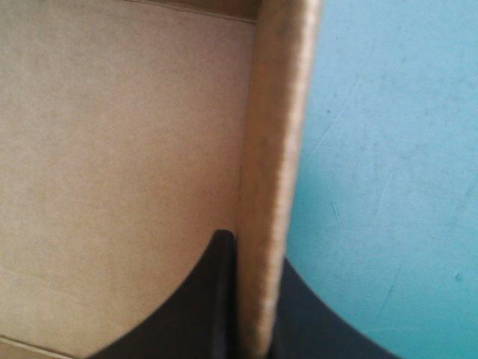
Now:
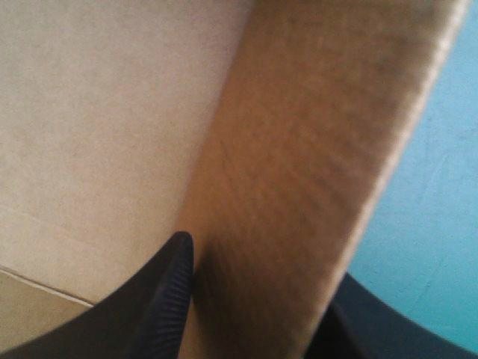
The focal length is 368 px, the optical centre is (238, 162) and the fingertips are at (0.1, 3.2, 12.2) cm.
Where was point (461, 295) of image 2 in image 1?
[422, 297]
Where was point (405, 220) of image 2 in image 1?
[365, 232]
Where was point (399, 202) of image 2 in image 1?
[357, 216]
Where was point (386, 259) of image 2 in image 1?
[352, 267]
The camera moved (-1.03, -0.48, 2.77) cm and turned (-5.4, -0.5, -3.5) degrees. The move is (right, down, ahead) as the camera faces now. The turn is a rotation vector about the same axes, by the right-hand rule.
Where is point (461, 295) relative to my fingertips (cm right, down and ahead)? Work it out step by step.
In image 1: (422, 297)
Lens distortion: small
Without the rotation = (422, 297) rotated by (5.4, 0.5, 3.5) degrees = (413, 270)
Shift in x = 413 − 461 = -48 px
Pixels from centre = 413 − 238 = 175 px
Depth = (focal length × move right − pixels from centre × move ahead) ÷ shift = (368 × (-1.03) − 175 × 2.77) ÷ (-48) = (-379.04 − 484.75) ÷ (-48) = -863.79 ÷ (-48) = 18.0 cm
Right of the camera = (x − centre x) × depth ÷ focal length = (461 − 238) × 18.0 ÷ 368 = 10.9 cm
Down from the camera = (y − centre y) × depth ÷ focal length = (295 − 162) × 18.0 ÷ 368 = 6.5 cm
Offset = (right, down, depth) − fingertips = (10.9, 6.5, 18.0) − (0.1, 3.2, 12.2) = (10.8, 3.3, 5.8) cm
Is that point where the fingertips would close? no
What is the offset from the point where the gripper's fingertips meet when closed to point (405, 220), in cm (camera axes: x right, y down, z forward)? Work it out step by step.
In image 1: (365, 232)
Lens distortion: small
Without the rotation = (365, 232) rotated by (5.4, 0.5, 3.5) degrees = (363, 204)
Shift in x = 363 − 405 = -42 px
Pixels from centre = 363 − 238 = 125 px
Depth = (focal length × move right − pixels from centre × move ahead) ÷ shift = (368 × (-1.03) − 125 × 2.77) ÷ (-42) = (-379.04 − 346.25) ÷ (-42) = -725.29 ÷ (-42) = 17.3 cm
Right of the camera = (x − centre x) × depth ÷ focal length = (405 − 238) × 17.3 ÷ 368 = 7.9 cm
Down from the camera = (y − centre y) × depth ÷ focal length = (220 − 162) × 17.3 ÷ 368 = 2.7 cm
Offset = (right, down, depth) − fingertips = (7.9, 2.7, 17.3) − (0.1, 3.2, 12.2) = (7.8, -0.5, 5.1) cm
Is that point where the fingertips would close? no
